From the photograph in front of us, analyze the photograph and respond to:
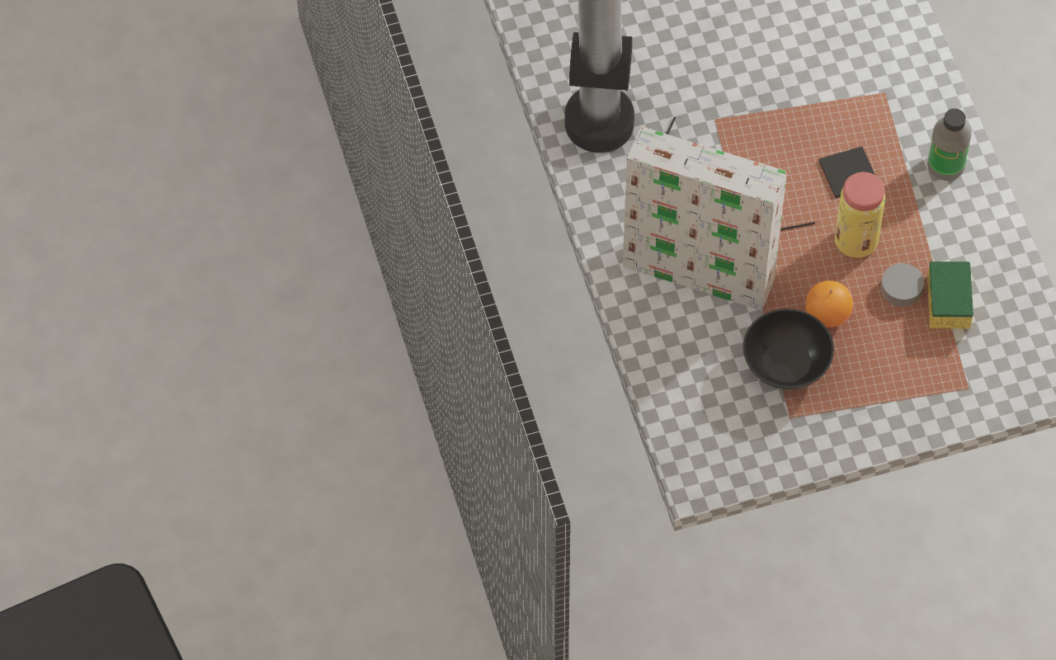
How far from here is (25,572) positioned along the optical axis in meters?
5.47

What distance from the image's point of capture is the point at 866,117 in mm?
4866

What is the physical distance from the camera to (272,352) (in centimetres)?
567.3

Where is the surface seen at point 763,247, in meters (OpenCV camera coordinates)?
(0.317, -0.110, 4.566)

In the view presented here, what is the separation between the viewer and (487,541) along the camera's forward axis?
206.42 inches

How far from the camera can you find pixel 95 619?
4926 mm

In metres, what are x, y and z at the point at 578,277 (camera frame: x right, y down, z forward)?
(0.086, -0.089, 5.742)

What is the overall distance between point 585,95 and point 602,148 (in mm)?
98

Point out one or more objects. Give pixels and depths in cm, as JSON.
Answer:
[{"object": "tile", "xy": [844, 167], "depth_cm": 481.8}, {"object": "cylinder", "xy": [902, 285], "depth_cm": 470.4}]

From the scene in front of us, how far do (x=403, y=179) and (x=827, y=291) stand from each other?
75.6 centimetres

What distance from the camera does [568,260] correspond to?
5759 mm

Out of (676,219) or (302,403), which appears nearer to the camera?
(676,219)

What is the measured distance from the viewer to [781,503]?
552.8cm

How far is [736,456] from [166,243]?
1518 mm

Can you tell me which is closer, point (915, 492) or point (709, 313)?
point (709, 313)

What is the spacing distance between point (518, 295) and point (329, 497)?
48.9cm

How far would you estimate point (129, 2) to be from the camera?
602.8 cm
